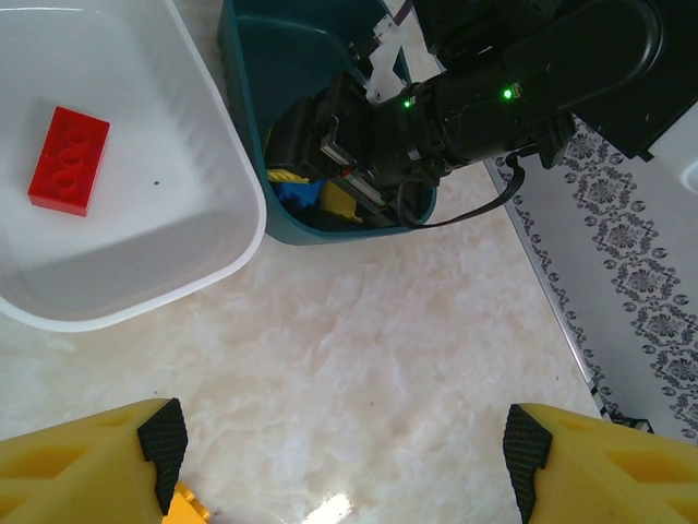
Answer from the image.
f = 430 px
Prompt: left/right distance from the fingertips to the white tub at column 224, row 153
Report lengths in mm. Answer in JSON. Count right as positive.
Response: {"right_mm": -85}

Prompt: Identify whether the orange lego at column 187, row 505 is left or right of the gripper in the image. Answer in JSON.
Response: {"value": "left"}

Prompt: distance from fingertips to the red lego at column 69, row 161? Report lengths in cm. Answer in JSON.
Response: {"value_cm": 27.0}

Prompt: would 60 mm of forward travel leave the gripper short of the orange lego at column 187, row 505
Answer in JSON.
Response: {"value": true}

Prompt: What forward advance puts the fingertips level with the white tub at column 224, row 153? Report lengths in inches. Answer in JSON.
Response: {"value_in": 9.2}

